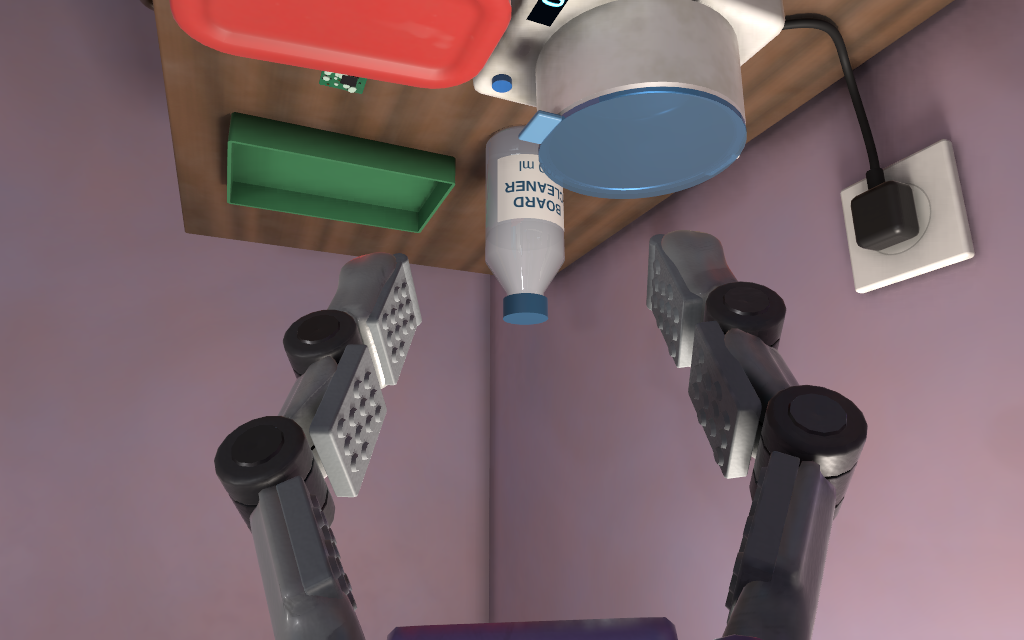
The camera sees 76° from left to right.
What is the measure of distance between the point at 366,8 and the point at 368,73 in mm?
51

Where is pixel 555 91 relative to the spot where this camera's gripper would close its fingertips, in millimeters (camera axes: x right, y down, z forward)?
(22, -134, 262)

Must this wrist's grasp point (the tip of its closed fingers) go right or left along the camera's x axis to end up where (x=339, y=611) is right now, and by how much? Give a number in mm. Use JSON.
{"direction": "left", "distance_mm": 25}

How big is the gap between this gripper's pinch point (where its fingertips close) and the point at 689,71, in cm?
28.4

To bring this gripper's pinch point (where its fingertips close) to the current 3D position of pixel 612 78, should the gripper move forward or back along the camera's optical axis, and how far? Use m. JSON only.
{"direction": "forward", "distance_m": 0.234}

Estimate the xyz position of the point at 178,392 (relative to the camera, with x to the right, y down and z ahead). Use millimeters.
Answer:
(-501, 109, 981)

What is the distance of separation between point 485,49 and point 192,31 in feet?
0.516

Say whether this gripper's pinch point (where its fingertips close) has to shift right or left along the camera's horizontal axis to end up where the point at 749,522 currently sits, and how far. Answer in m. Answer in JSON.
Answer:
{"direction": "right", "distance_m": 0.026}

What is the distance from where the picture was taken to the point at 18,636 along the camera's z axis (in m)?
0.838

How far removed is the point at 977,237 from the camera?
0.414 meters

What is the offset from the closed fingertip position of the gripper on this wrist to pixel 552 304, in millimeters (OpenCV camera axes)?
(57, -20, 845)

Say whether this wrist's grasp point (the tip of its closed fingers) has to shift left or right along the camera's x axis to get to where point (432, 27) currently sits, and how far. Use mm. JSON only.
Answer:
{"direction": "left", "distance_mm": 48}

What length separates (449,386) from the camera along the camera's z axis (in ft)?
3.778

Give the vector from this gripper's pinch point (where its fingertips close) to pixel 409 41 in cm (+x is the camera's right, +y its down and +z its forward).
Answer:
(-6.2, -15.5, 24.2)

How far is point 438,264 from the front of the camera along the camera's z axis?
35.87 inches

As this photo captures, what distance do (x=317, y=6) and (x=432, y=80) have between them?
0.083 meters

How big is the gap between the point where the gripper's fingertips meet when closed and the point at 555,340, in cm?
82.7

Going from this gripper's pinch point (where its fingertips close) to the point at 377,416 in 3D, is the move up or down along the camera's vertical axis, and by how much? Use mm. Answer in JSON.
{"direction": "down", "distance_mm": 20}

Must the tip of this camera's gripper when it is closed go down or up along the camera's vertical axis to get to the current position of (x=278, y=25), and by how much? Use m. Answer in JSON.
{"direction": "up", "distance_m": 0.155}

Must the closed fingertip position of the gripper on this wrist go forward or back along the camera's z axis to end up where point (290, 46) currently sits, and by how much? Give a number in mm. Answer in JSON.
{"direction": "forward", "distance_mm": 237}
